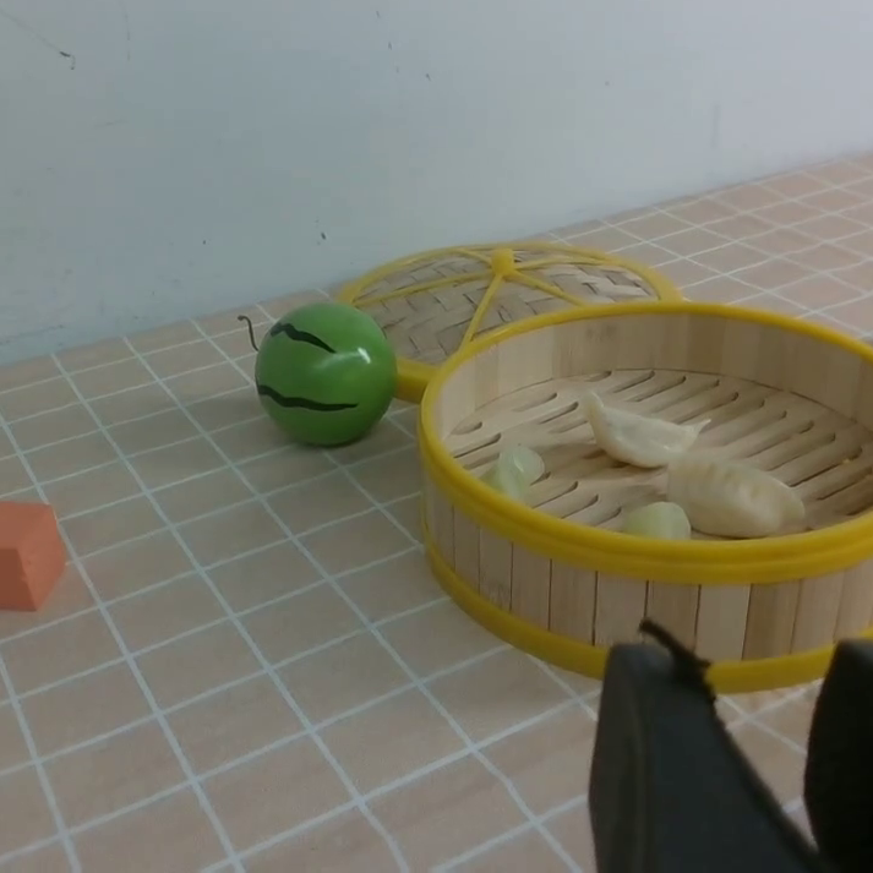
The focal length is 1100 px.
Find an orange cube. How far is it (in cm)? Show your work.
Position in the image: (3, 546)
Edge pixels: (6, 501), (6, 609)
Size in pixels = 609 - 501 = 108 px
Real size ≈ 4.9 cm
Depth = focal length · real size / size in pixels = 1100 · 4.9 / 108 = 49.9 cm
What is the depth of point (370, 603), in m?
0.48
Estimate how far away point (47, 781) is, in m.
0.41
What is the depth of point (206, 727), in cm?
42.8
